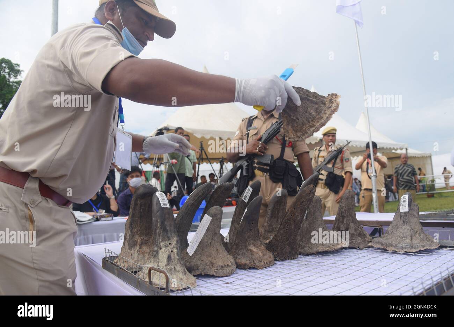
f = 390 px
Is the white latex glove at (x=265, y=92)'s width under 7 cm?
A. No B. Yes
A. No
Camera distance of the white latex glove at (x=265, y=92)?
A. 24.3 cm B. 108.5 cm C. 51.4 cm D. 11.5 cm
B. 108.5 cm
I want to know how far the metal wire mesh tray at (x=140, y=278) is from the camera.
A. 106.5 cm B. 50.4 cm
A. 106.5 cm
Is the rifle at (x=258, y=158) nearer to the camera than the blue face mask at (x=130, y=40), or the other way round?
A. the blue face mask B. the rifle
A. the blue face mask
